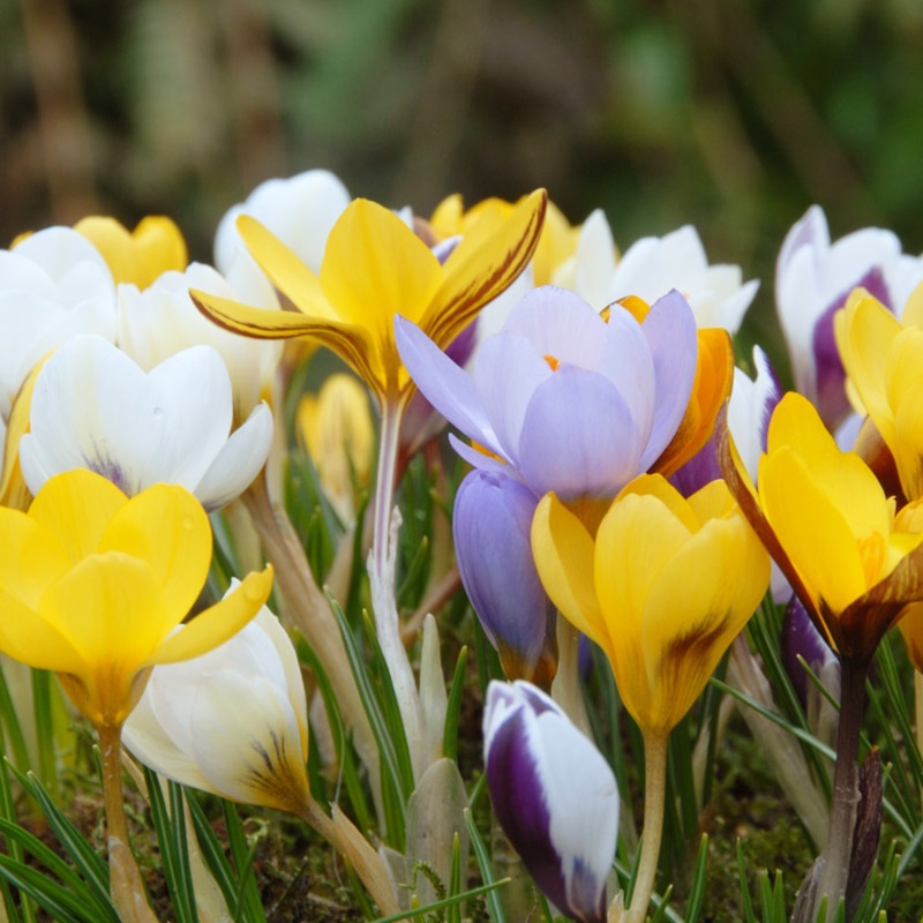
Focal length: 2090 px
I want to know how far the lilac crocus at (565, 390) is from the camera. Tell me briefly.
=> About 0.276 metres from the camera.
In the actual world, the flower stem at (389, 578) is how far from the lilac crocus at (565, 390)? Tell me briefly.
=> Estimated: 0.051 metres.
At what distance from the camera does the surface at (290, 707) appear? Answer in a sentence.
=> It's 0.288 metres away.
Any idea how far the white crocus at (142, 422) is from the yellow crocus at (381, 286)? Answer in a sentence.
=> It's about 0.041 metres.
